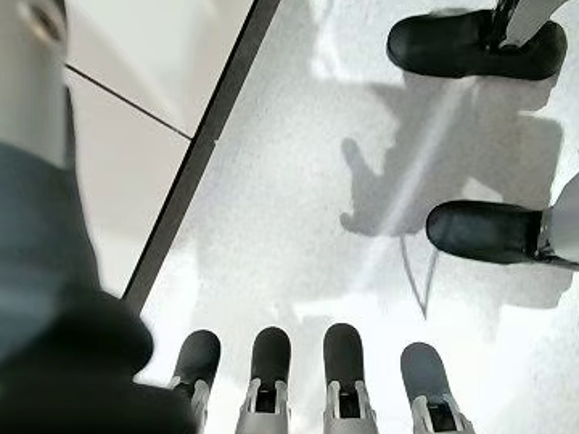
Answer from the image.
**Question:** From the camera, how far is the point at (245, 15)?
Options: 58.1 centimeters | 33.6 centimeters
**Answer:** 58.1 centimeters

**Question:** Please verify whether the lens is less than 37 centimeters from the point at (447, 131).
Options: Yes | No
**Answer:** No

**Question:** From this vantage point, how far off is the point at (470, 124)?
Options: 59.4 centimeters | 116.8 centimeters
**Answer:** 59.4 centimeters

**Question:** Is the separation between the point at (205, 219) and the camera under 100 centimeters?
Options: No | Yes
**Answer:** Yes

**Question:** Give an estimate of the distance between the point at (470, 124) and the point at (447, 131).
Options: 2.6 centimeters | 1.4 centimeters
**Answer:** 2.6 centimeters

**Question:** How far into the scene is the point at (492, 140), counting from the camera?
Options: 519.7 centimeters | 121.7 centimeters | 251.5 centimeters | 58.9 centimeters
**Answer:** 58.9 centimeters

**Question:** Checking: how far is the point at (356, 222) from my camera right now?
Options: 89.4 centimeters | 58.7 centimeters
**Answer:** 58.7 centimeters

